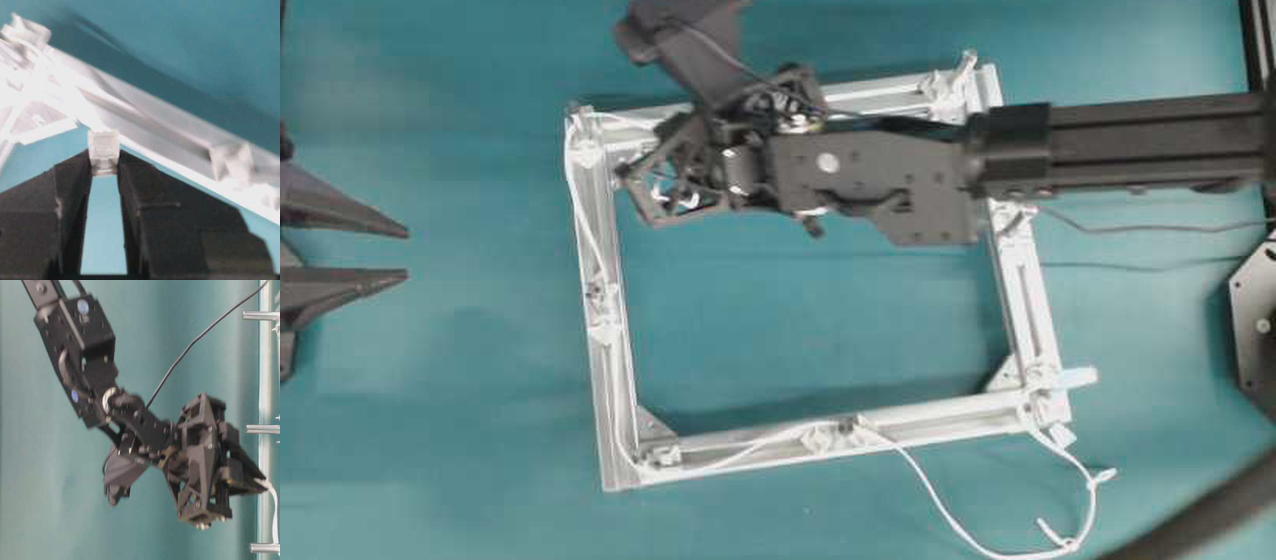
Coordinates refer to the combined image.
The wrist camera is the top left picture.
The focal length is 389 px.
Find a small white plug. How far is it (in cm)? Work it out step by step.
Pixel: (103, 153)
Opposite edges: (104, 131), (104, 175)
Apparent size = 175 − 131 = 44 px
True size ≈ 1.7 cm
Distance from the camera = focal length × true size / apparent size = 389 × 1.7 / 44 = 15.0 cm
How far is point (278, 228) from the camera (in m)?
0.235
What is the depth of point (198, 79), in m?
0.240
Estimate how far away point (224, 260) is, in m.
0.070
